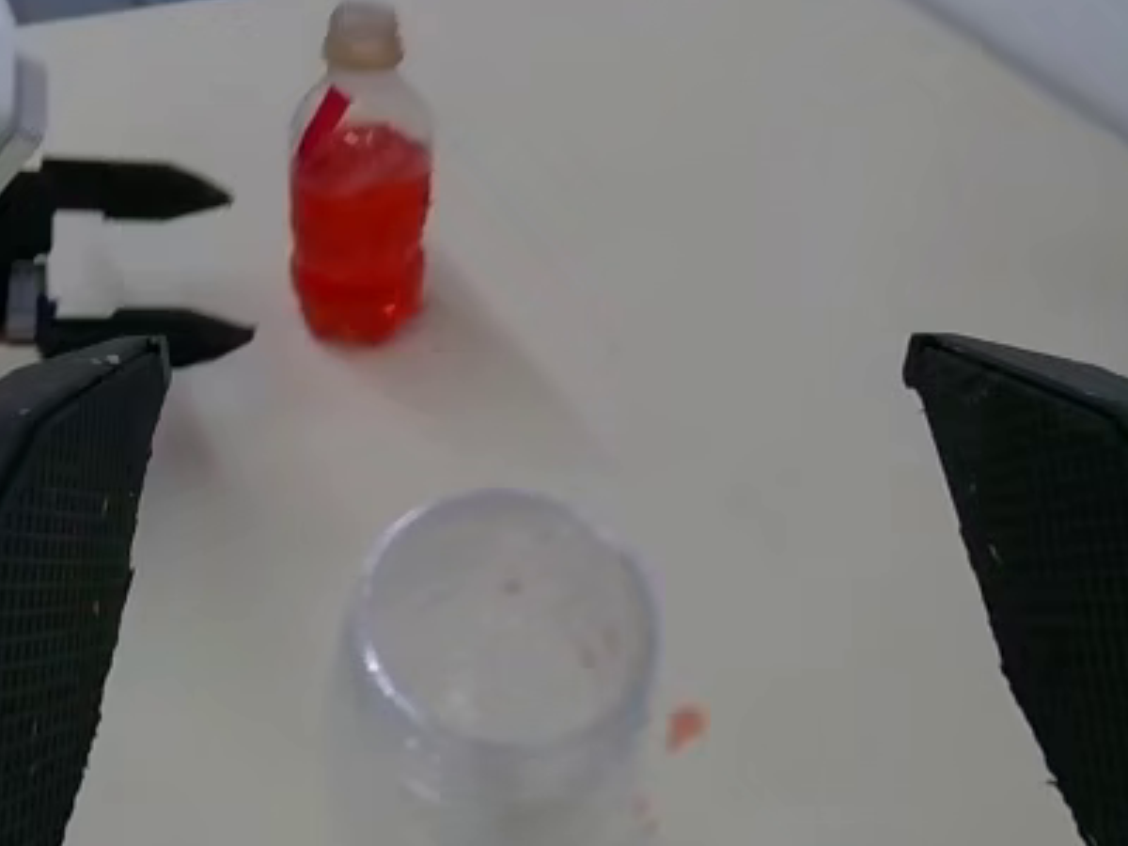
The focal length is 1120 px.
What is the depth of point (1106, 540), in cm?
7.6
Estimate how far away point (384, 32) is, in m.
0.426
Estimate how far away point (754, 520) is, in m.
0.447
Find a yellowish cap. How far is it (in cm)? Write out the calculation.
Location: (362, 43)
Edge pixels: (325, 36), (399, 36)
Size in the image = 399 - 325 = 74 px
Actual size ≈ 2.8 cm
Depth = focal length · actual size / size in the image = 1120 · 2.8 / 74 = 42.4 cm
